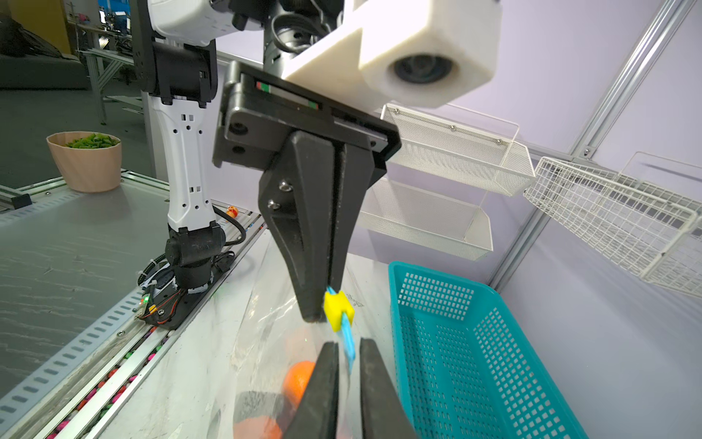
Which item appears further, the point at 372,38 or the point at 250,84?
the point at 250,84

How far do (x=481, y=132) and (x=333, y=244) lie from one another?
0.609 meters

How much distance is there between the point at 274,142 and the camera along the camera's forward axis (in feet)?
0.390

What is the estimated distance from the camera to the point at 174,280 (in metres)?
0.492

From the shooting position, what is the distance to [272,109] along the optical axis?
4.25 inches

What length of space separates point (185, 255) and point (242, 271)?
0.551 ft

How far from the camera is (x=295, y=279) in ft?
0.402

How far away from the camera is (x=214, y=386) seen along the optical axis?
367 mm

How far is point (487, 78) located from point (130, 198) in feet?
2.945

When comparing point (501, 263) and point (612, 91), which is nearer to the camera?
point (612, 91)

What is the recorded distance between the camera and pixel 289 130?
11.3cm

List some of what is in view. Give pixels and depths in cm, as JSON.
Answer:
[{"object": "yellow slider", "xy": [338, 306], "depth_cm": 10.1}, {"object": "teal basket", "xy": [474, 342], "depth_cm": 55.3}]

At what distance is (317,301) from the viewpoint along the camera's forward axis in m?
0.111

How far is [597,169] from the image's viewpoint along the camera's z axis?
53.0 centimetres

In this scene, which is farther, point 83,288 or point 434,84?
point 83,288

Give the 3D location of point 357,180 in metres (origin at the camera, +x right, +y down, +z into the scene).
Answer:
(0.006, -0.015, 0.127)

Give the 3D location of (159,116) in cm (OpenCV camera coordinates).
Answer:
(-27.2, -12.9, 35.6)

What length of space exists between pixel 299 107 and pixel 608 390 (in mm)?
664
